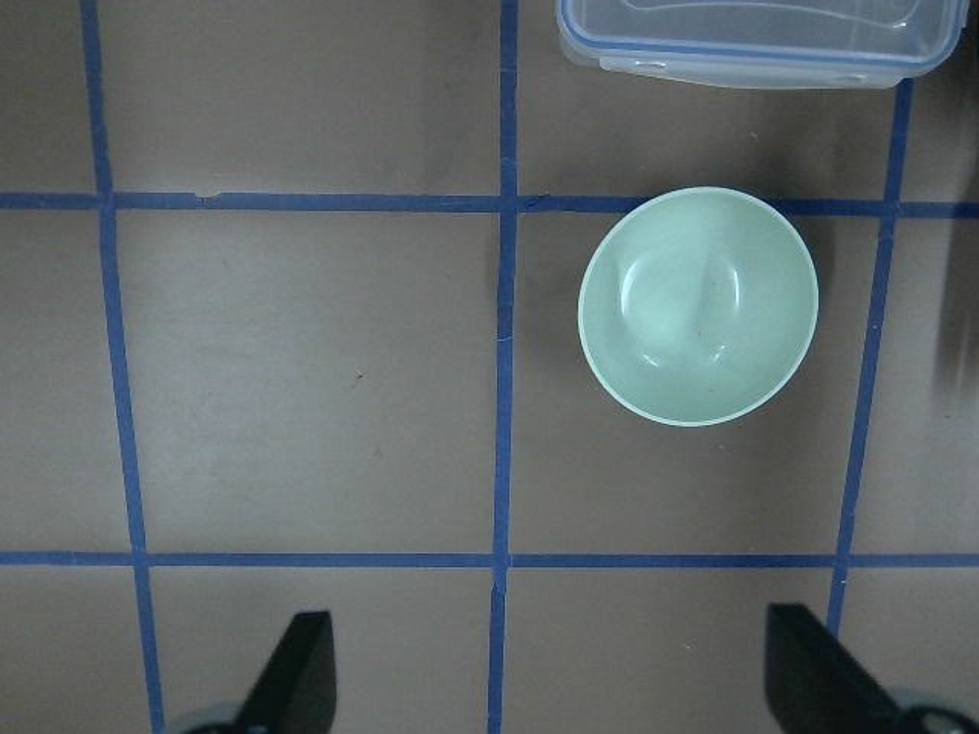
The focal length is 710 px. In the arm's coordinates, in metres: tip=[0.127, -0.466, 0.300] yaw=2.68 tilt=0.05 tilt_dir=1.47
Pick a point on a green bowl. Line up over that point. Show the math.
Green bowl: at (699, 303)
Going straight down, the gripper lands at: (504, 384)
Gap right in the picture: about 0.125 m
Gap up in the picture: about 0.049 m
Picture right, in the arm's axes = (cos(yaw), sin(yaw)) = (cos(2.68), sin(2.68)) = (-0.895, 0.445)
Picture up, in the arm's axes = (-sin(yaw), cos(yaw)) = (-0.445, -0.895)
Move = gap right * picture right + gap up * picture up = 0.125 * (-0.895, 0.445) + 0.049 * (-0.445, -0.895) = (-0.134, 0.012) m
New position = tip + move = (0.127, -0.466) + (-0.134, 0.012) = (-0.007, -0.454) m
Distance to move = sqrt((-0.134)^2 + 0.012^2) = 0.135 m
Lined up already (within 0.02 m)? 0.135 >= 0.02, so no
